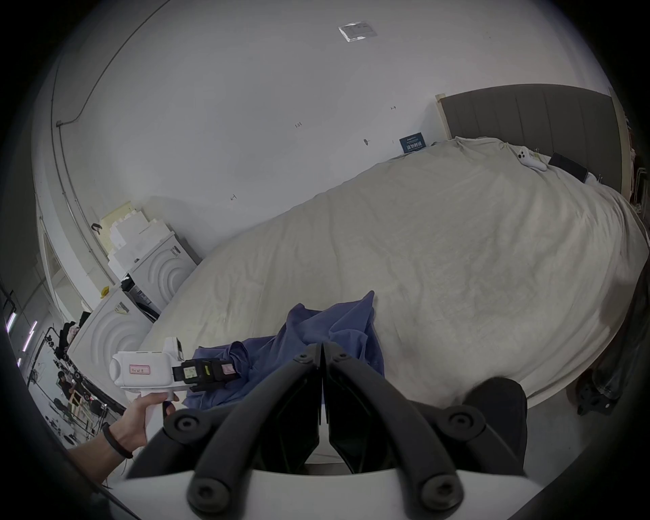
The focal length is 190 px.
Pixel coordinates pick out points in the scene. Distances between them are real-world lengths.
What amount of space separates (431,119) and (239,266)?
4.842 ft

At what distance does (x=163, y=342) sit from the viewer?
54.7cm

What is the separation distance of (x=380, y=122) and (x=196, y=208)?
57.67 inches

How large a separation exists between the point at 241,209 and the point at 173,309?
0.832 m

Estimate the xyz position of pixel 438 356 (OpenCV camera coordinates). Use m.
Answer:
(0.146, 0.124, 0.201)

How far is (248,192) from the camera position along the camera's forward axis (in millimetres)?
1226

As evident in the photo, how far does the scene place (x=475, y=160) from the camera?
53.1cm

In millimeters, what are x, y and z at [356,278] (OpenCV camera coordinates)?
(65, 36, 392)

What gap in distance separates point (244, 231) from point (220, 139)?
2.293 ft

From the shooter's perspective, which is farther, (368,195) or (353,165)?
(353,165)

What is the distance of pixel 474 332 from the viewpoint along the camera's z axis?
0.195 meters

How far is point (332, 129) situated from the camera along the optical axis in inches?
40.47

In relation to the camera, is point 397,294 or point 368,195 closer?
point 397,294

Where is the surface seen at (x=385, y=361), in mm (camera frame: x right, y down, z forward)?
(82, 139, 234)

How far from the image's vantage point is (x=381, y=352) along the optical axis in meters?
0.246

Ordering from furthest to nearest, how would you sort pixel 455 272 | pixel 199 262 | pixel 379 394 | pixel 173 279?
1. pixel 199 262
2. pixel 173 279
3. pixel 455 272
4. pixel 379 394

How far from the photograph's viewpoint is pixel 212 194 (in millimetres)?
1214

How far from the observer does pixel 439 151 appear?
0.791 meters

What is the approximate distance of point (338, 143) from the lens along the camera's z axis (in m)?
1.075

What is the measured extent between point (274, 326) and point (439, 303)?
319 millimetres

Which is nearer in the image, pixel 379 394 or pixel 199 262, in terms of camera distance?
pixel 379 394

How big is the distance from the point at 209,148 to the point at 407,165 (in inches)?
49.79

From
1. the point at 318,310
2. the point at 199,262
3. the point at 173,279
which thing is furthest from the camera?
the point at 199,262
